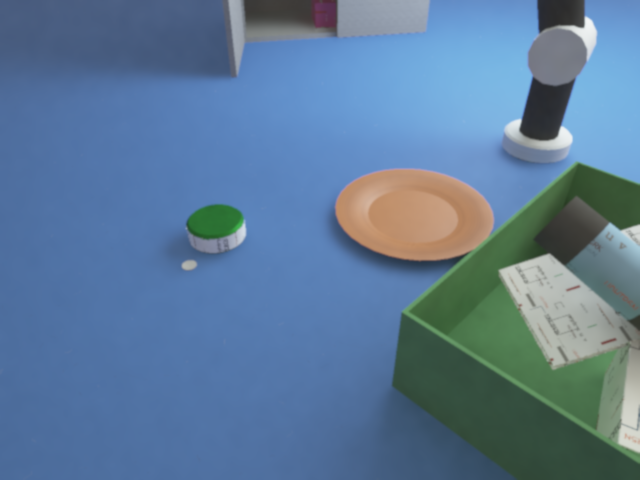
the point at (91, 435) depth (from camera): 54 cm
range to the can seen at (216, 228): 75 cm
depth to the plate seen at (414, 214): 83 cm
